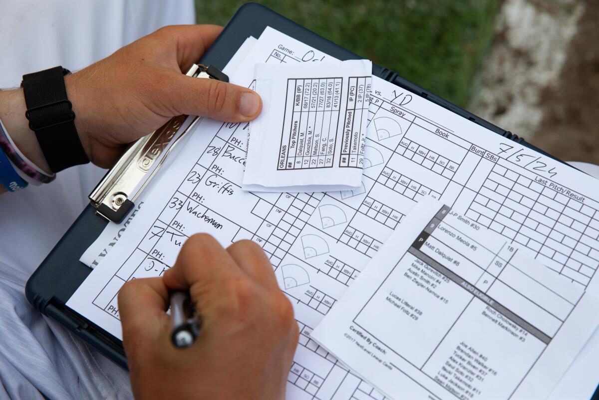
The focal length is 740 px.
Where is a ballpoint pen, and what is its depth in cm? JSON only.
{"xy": [183, 320], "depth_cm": 40.1}
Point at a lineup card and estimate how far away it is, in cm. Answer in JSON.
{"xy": [309, 126], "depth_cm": 49.0}
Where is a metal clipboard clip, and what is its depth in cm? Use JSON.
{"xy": [143, 160], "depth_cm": 49.4}
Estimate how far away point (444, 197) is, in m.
0.468
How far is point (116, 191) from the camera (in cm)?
48.4
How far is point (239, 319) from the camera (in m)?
0.402
